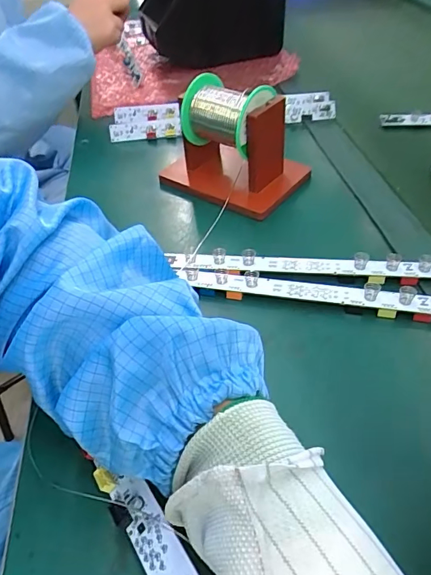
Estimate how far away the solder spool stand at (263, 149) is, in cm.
44.4
